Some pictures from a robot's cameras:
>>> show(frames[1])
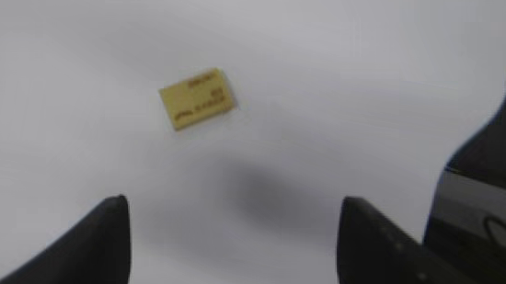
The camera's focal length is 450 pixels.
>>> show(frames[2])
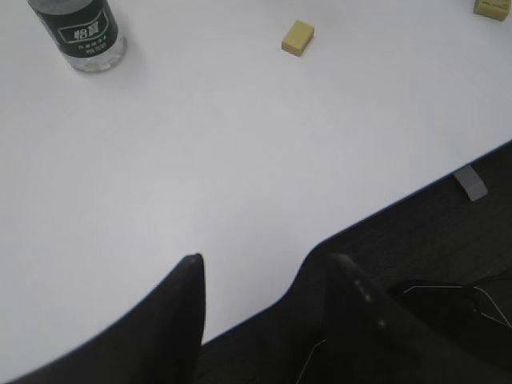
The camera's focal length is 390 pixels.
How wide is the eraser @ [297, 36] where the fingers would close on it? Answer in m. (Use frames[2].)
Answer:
0.023 m
